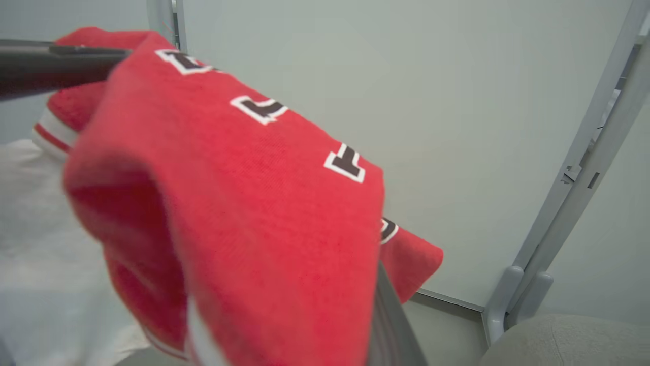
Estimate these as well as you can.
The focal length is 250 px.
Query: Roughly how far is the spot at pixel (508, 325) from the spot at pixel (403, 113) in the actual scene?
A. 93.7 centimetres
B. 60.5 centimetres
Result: B.
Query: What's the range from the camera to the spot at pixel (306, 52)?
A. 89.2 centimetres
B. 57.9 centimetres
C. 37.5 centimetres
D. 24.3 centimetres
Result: B.
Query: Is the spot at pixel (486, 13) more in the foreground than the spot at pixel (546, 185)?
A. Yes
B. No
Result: A.
